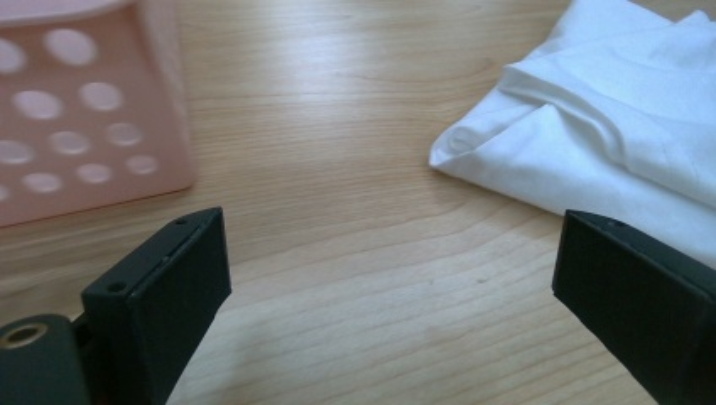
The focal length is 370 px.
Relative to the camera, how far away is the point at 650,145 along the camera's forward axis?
0.164 metres

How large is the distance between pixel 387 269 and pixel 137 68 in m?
0.106

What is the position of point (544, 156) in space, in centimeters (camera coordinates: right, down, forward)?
(8.3, -2.1, 16.3)

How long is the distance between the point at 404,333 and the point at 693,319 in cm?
8.4

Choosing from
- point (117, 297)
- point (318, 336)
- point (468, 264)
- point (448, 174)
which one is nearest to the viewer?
point (117, 297)

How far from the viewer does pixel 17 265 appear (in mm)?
131

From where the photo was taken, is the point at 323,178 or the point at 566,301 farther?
the point at 323,178

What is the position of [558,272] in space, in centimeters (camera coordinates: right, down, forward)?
(5.1, 1.8, 9.2)

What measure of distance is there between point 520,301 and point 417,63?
14.7cm

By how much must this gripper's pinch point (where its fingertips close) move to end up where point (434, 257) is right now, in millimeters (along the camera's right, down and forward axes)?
(21, 15, 34)

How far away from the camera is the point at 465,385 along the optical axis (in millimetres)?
122

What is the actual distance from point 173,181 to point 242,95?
2.57 inches

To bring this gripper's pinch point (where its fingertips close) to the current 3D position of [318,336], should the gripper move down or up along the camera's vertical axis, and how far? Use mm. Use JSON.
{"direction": "down", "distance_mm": 39}

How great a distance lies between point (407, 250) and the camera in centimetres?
14.8

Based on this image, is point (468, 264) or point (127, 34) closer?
point (127, 34)

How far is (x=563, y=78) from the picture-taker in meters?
0.191

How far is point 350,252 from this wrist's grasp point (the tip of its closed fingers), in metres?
0.037

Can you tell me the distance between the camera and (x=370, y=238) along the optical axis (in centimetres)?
15.0

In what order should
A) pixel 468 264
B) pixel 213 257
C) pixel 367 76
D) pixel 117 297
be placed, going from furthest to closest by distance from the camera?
1. pixel 367 76
2. pixel 468 264
3. pixel 213 257
4. pixel 117 297

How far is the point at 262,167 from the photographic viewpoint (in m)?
0.165

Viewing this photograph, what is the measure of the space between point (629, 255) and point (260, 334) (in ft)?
0.355

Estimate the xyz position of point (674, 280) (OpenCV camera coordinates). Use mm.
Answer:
(55, 14, 64)

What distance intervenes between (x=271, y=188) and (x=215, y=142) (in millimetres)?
38

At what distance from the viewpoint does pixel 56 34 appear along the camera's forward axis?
0.089m

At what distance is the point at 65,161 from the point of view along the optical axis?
0.395 ft

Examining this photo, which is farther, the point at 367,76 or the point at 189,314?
the point at 367,76

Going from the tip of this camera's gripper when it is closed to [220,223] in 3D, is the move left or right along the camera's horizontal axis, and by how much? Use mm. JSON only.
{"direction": "left", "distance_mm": 43}
